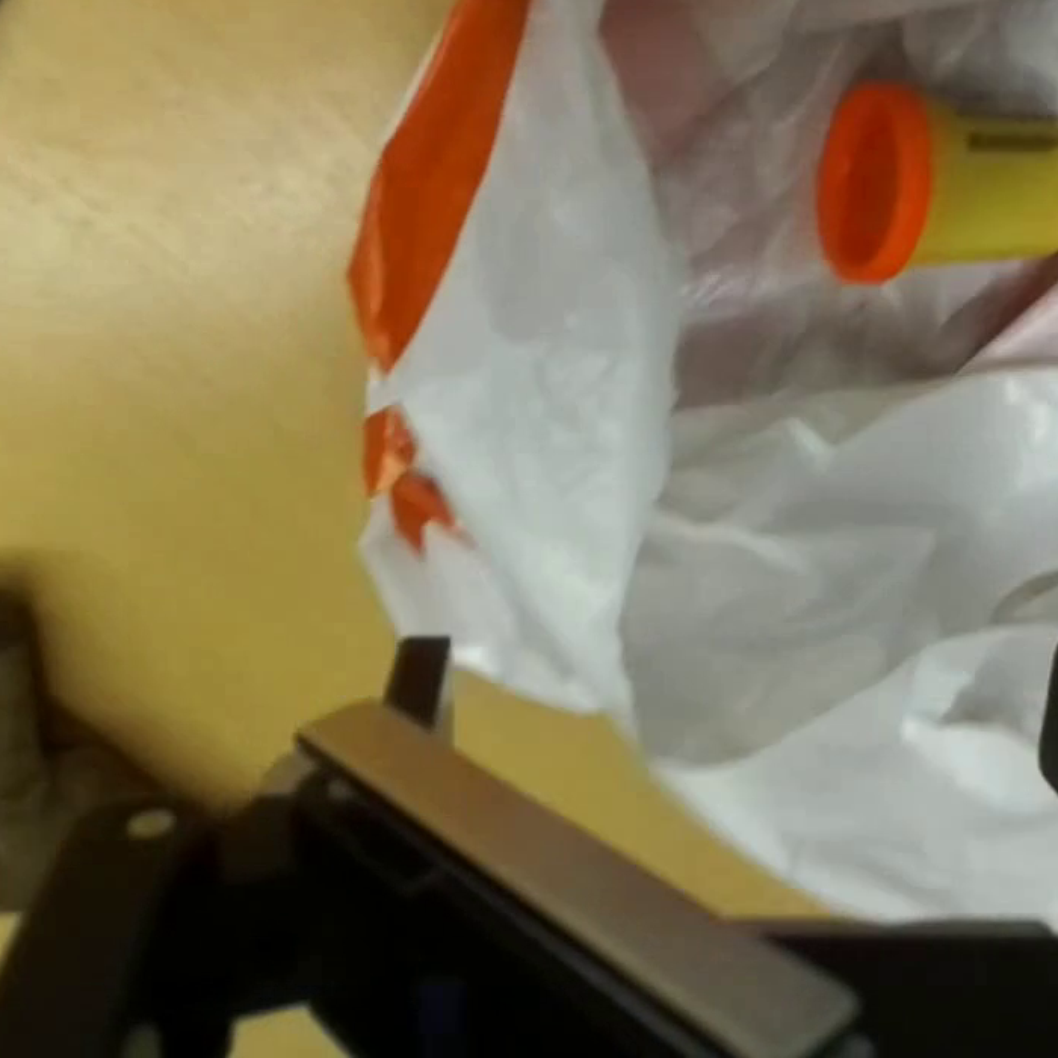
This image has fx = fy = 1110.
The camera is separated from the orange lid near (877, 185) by 29.7 cm.
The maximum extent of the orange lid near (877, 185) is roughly 5.0 cm.
